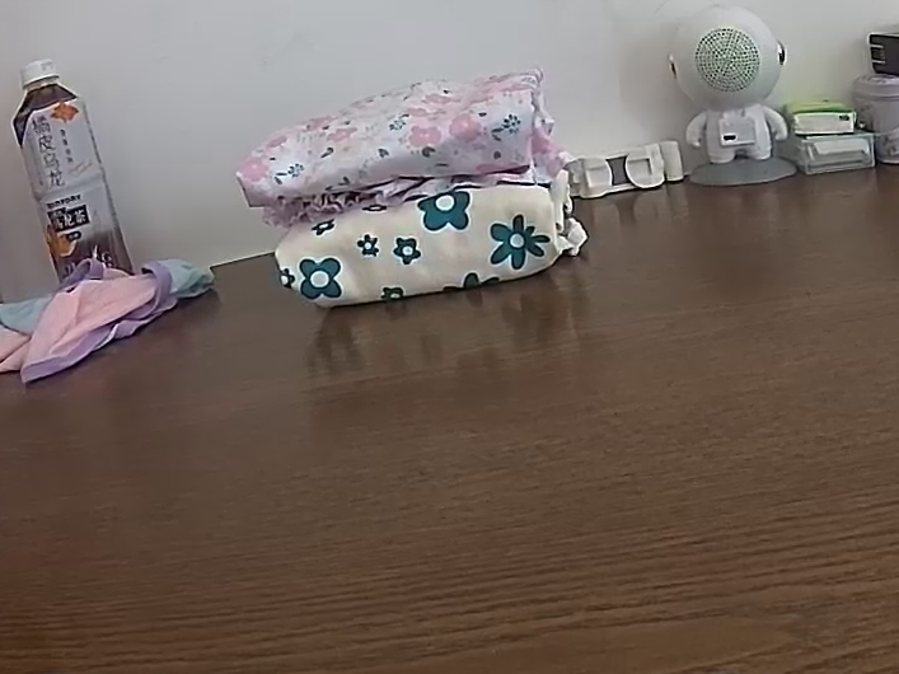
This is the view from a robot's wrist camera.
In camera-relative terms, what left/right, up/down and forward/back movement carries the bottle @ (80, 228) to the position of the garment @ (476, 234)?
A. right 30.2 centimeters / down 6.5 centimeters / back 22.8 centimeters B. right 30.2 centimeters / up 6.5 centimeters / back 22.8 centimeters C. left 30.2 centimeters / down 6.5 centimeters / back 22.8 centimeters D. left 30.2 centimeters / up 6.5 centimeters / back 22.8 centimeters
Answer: A
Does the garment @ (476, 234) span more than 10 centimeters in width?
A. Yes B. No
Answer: B
